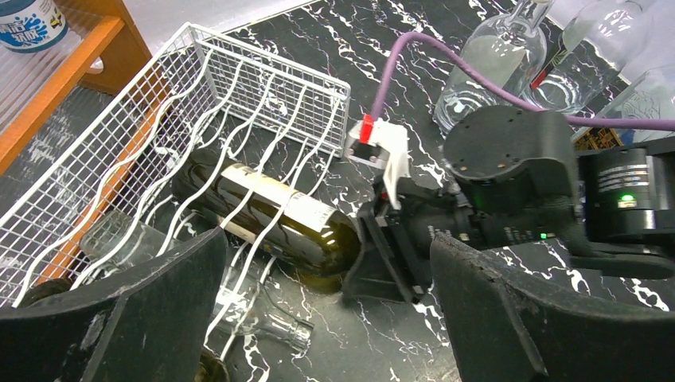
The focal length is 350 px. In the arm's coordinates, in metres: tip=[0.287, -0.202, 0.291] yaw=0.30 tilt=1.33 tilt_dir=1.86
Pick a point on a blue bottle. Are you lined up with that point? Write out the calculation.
Blue bottle: at (33, 25)
Where the gripper would land if lowered straight down: (313, 315)
Gap right in the picture ≈ -0.279 m
Gap up in the picture ≈ 0.240 m
Picture right, in the arm's axes = (cos(yaw), sin(yaw)) = (cos(0.30), sin(0.30)) = (0.955, 0.296)
Picture up, in the arm's axes = (-sin(yaw), cos(yaw)) = (-0.296, 0.955)
Move = gap right × picture right + gap up × picture up = -0.279 × (0.955, 0.296) + 0.240 × (-0.296, 0.955) = (-0.337, 0.147) m
Goal = tip + move = (0.287, -0.202) + (-0.337, 0.147) = (-0.050, -0.055) m
Length of the move = √((-0.337)² + 0.147²) = 0.368 m
Lined up (within 0.02 m)? 0.368 ≥ 0.02, so no
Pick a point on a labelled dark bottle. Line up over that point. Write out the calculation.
Labelled dark bottle: at (313, 238)
Where the gripper would land if lowered straight down: (313, 315)
Gap right in the picture ≈ -0.004 m
Gap up in the picture ≈ 0.061 m
Picture right, in the arm's axes = (cos(yaw), sin(yaw)) = (cos(0.30), sin(0.30)) = (0.955, 0.296)
Picture up, in the arm's axes = (-sin(yaw), cos(yaw)) = (-0.296, 0.955)
Move = gap right × picture right + gap up × picture up = -0.004 × (0.955, 0.296) + 0.061 × (-0.296, 0.955) = (-0.022, 0.057) m
Goal = tip + move = (0.287, -0.202) + (-0.022, 0.057) = (0.265, -0.145) m
Length of the move = √((-0.022)² + 0.057²) = 0.061 m
Lined up already (within 0.02 m)? 0.061 ≥ 0.02, so no
